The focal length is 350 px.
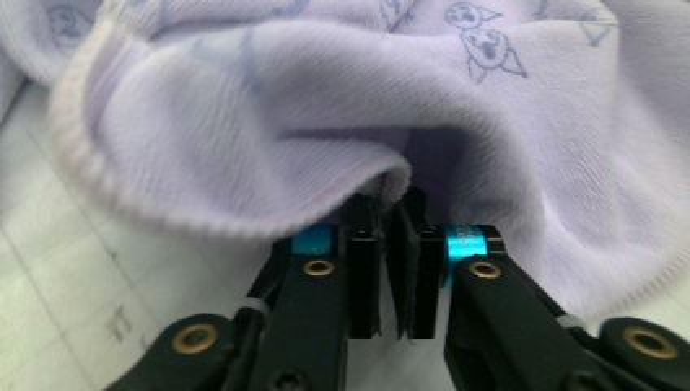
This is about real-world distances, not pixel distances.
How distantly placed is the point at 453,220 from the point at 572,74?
0.071 m

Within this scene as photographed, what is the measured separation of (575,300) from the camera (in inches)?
3.69

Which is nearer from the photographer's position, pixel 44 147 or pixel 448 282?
pixel 448 282

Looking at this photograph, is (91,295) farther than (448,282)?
Yes

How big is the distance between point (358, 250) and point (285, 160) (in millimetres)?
28

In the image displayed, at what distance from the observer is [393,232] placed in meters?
0.090

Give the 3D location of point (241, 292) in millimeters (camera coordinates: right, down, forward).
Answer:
(-28, 26, 94)

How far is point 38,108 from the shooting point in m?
0.130

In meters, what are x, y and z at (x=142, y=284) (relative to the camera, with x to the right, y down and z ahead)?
(-0.059, 0.026, 0.102)

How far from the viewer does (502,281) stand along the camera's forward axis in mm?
67

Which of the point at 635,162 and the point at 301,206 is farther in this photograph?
the point at 635,162

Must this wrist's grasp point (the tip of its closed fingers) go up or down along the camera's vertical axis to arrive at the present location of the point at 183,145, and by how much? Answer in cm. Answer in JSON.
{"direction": "up", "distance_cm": 1.9}

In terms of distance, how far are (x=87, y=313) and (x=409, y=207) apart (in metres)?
0.093

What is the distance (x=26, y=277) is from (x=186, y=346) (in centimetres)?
8.2

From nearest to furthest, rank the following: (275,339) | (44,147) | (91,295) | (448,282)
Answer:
(275,339)
(448,282)
(91,295)
(44,147)

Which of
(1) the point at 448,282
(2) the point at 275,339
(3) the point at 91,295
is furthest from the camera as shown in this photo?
(3) the point at 91,295

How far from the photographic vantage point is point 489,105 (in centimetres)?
8.4

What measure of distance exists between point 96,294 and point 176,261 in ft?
0.074

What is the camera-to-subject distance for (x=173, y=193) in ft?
0.257

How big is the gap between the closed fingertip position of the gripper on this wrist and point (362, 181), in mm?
30

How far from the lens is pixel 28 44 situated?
10.5 cm

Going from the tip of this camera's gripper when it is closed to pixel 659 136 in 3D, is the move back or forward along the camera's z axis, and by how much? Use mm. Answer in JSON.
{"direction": "forward", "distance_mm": 20}

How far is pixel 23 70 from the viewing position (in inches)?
4.48

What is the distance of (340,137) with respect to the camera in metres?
0.088

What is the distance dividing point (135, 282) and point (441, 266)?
0.284 ft

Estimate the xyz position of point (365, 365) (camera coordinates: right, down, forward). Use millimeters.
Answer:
(5, 44, 91)

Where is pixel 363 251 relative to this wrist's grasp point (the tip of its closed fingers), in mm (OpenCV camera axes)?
(-6, 5, -37)
